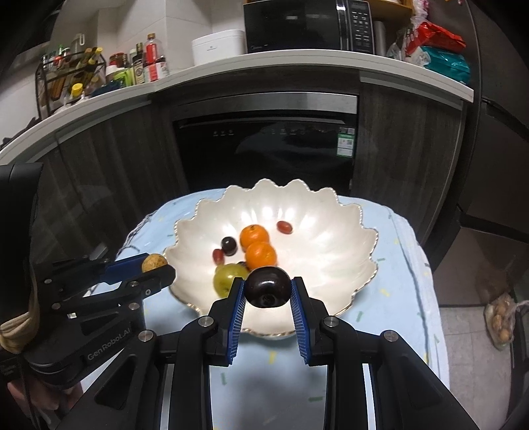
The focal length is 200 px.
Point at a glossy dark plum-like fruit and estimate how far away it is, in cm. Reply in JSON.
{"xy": [267, 287], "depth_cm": 10.7}
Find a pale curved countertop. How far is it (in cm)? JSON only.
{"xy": [229, 62], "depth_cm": 38.4}
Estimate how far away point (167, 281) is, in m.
0.15
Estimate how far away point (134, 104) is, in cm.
44.2
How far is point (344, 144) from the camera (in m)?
0.48
